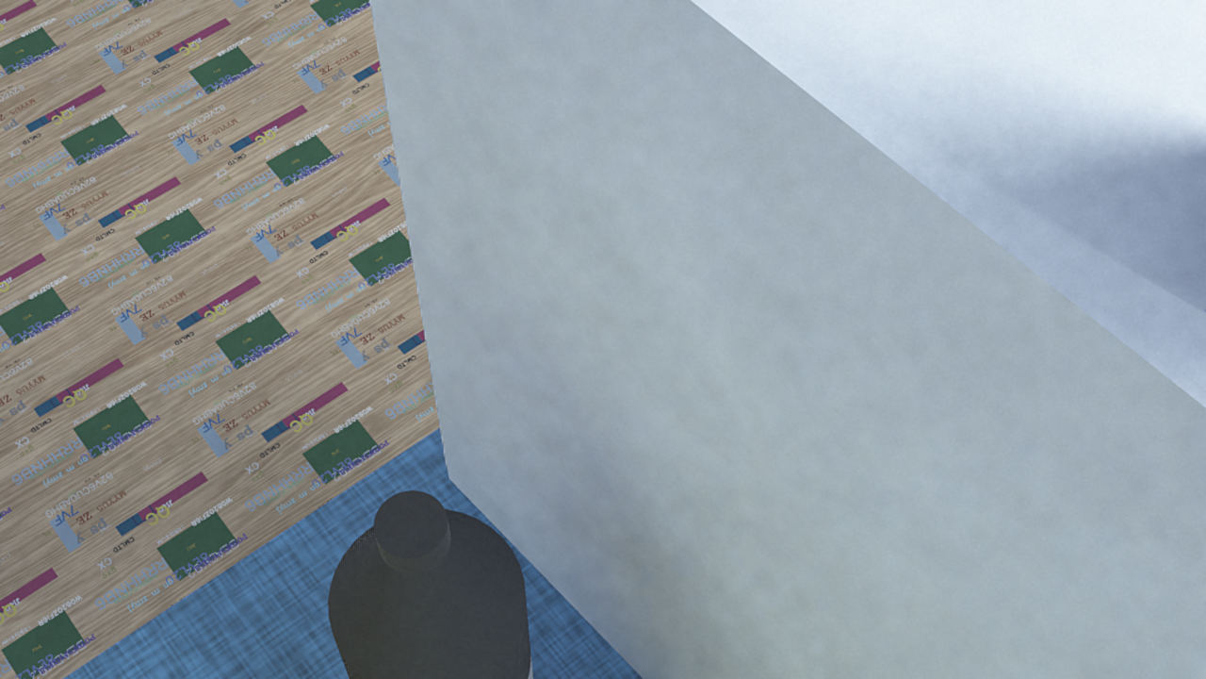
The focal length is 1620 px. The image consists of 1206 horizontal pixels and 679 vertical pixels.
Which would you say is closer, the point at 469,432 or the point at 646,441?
the point at 646,441

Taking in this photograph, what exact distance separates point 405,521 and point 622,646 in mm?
314

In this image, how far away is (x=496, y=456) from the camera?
2.954ft

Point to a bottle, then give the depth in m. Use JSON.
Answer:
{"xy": [430, 598], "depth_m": 0.673}

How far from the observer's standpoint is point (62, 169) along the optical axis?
2.05 m

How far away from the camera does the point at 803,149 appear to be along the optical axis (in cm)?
46.6

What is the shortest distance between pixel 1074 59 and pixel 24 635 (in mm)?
1536

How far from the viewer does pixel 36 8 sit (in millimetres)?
2194

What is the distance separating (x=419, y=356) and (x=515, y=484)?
3.377 ft

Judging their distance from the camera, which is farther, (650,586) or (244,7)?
(244,7)

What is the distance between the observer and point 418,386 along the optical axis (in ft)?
6.22

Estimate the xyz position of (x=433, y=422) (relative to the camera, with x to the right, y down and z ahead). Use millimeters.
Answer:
(-195, 95, 1871)

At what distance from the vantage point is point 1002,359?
45.2cm

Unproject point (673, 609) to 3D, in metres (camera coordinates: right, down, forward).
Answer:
(0.036, 0.137, 0.821)

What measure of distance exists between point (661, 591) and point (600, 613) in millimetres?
120

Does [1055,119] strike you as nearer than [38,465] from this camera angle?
Yes

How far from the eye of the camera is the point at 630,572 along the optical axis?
2.751 ft

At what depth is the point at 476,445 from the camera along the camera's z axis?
917mm
